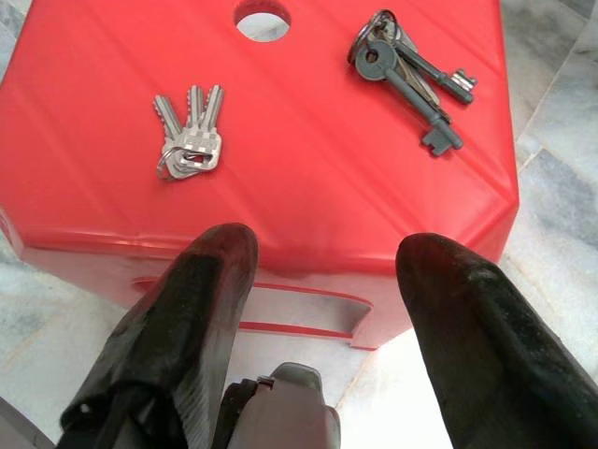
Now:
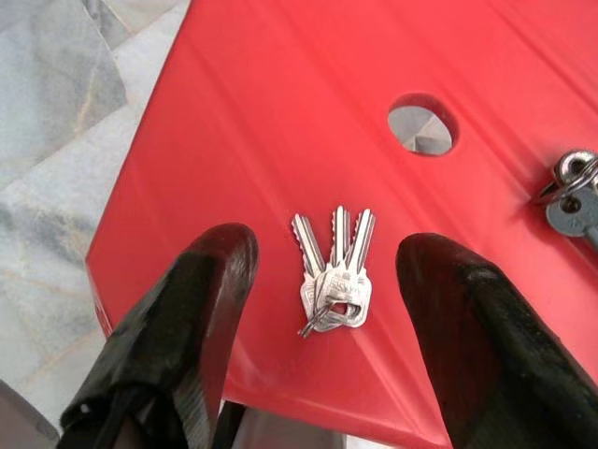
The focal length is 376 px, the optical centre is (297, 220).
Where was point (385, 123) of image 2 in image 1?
[231, 23]
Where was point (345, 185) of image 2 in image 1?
[199, 71]
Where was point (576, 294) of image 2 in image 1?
[384, 124]
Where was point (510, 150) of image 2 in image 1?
[333, 30]
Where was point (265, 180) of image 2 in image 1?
[132, 75]
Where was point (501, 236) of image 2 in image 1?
[325, 91]
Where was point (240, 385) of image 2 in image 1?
[116, 233]
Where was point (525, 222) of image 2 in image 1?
[345, 79]
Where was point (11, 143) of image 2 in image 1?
out of view
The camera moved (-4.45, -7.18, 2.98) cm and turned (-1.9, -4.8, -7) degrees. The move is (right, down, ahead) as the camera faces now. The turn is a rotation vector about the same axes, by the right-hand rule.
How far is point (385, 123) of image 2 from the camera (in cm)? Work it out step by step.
Same point in image 1: (231, 23)
Lens distortion: small
Without the rotation = (231, 23) rotated by (1.9, 4.8, 7) degrees = (287, 4)
Disparity in y = 4 − 123 = -119 px
Pixels from centre = 4 − 220 = -216 px
Depth = (focal length × move down − pixels from centre × move ahead) / disparity = (376 × (-7.18) − (-216) × 2.98) / (-119) = (-2699.68 − (-643.68)) / (-119) = -2056 / (-119) = 17.3 cm
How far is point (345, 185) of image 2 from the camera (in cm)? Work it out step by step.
Same point in image 1: (199, 71)
Lens distortion: small
Without the rotation = (199, 71) rotated by (1.9, 4.8, 7) degrees = (250, 50)
Disparity in y = 50 − 185 = -135 px
Pixels from centre = 50 − 220 = -170 px
Depth = (focal length × move down − pixels from centre × move ahead) / disparity = (376 × (-7.18) − (-170) × 2.98) / (-135) = (-2699.68 − (-506.6)) / (-135) = -2193.08 / (-135) = 16.2 cm
